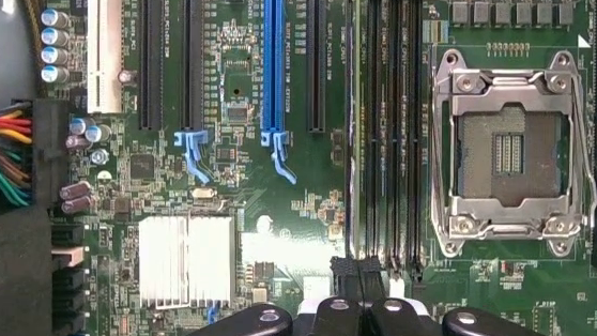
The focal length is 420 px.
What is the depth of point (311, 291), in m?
0.212
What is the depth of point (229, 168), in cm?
21.1
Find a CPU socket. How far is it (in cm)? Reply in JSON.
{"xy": [509, 137], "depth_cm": 20.9}
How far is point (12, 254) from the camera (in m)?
0.166
